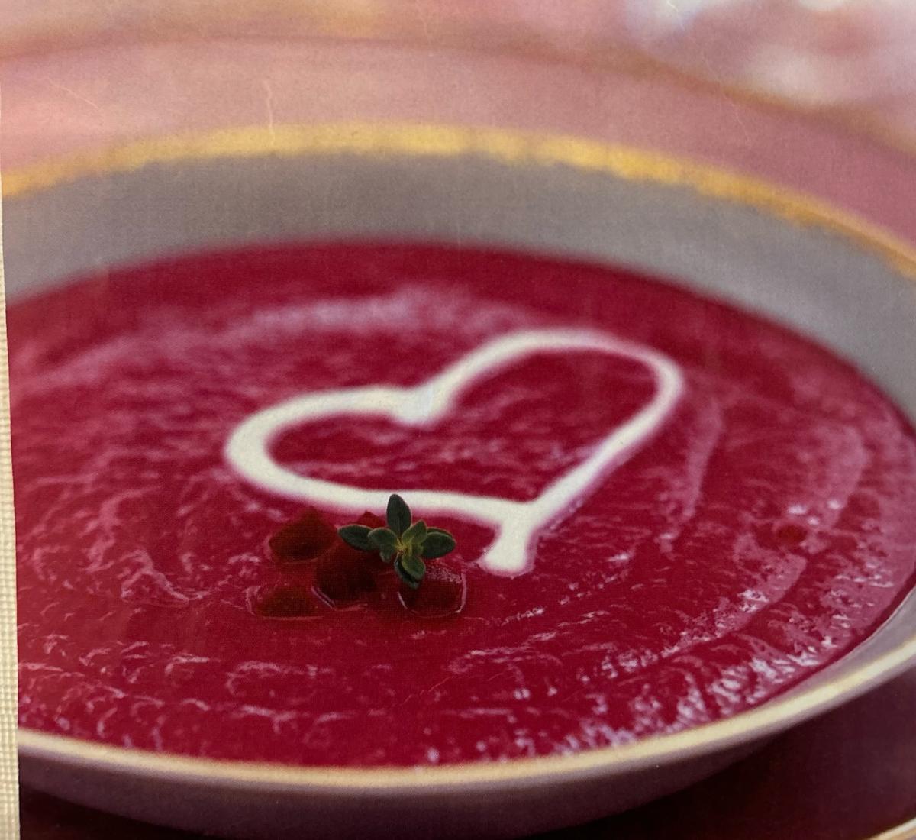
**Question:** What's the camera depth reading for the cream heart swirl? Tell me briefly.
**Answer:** About 31.9 cm from the camera.

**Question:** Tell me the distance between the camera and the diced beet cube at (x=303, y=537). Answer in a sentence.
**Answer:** Its depth is about 26.6 cm.

